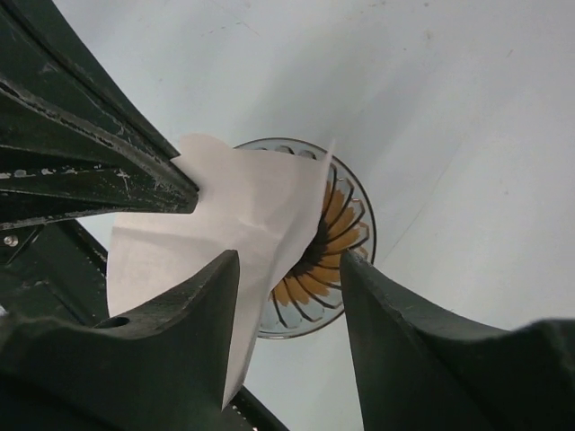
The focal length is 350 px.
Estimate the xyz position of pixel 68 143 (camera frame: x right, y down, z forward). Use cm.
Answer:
(-6.4, -2.1, 9.9)

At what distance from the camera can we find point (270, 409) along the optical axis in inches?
15.24

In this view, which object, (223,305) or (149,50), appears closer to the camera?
(223,305)

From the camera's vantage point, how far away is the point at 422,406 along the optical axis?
0.209 ft

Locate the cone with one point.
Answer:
(346, 225)

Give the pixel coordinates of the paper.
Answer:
[238, 216]

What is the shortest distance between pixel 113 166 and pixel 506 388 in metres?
0.114

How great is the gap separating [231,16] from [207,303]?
41.4cm

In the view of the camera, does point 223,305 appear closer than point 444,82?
Yes

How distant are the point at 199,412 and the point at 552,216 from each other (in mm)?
406

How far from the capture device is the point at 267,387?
38.8 centimetres

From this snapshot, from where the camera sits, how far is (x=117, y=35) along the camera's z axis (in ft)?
1.404

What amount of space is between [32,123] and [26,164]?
1.7cm

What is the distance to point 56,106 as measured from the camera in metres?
0.088

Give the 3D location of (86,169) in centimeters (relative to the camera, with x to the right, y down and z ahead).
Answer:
(-6.4, -1.5, 10.9)

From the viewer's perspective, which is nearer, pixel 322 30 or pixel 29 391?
pixel 29 391

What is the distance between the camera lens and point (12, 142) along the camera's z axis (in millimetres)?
95

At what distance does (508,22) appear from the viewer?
1.233ft

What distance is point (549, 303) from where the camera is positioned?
1.176ft
